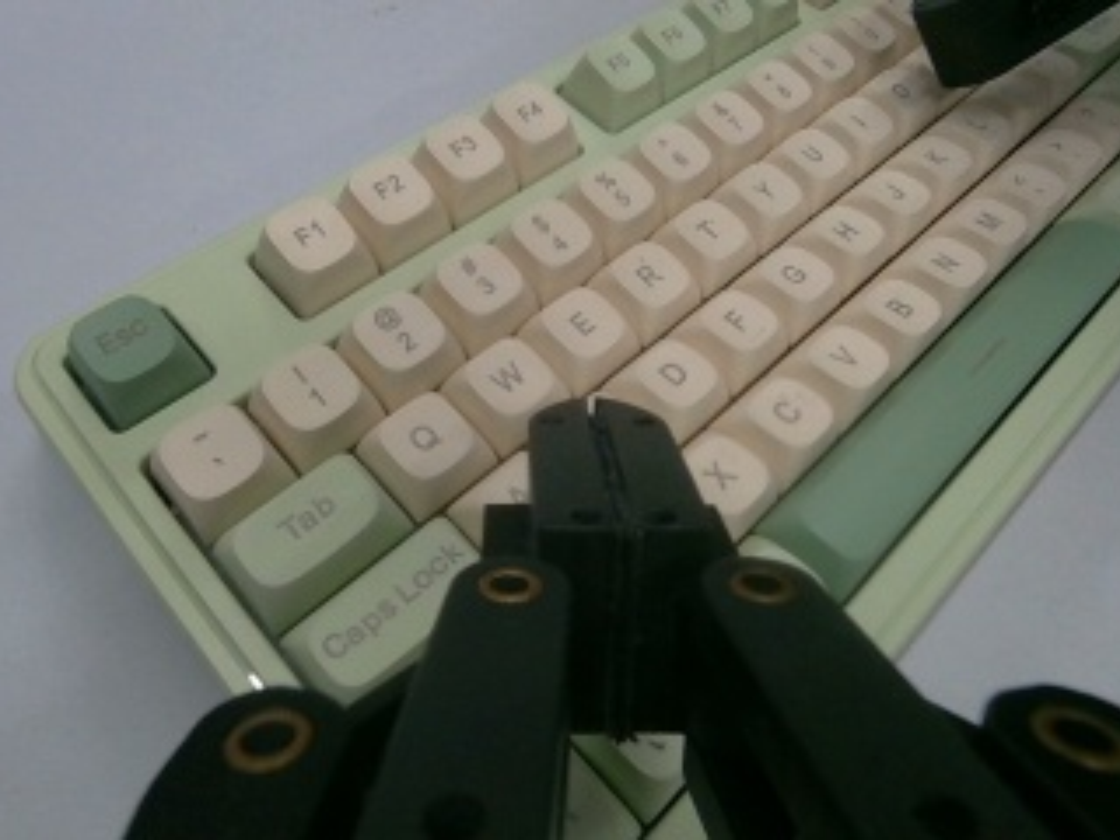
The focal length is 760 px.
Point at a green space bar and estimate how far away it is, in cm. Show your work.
Pixel: (838, 523)
Opposite edges: (917, 365), (988, 427)
Size in the image = sqrt((988 - 917)^2 + (427 - 365)^2) = 94 px
True size ≈ 1.7 cm
Depth = focal length * true size / size in the image = 760 * 1.7 / 94 = 13.7 cm
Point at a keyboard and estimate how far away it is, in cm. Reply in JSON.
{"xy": [743, 236], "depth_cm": 15.8}
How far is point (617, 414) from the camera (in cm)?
9.3
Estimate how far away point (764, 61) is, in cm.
19.4
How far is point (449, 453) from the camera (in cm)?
12.7
